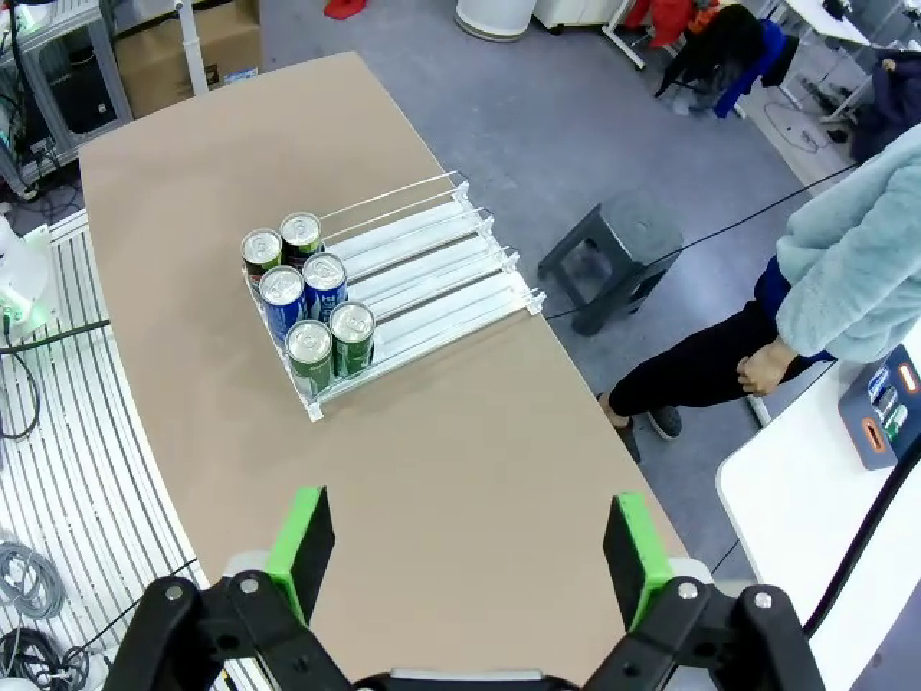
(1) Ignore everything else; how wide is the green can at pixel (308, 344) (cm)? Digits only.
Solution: 4.8
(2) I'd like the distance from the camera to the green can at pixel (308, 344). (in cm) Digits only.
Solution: 54.9
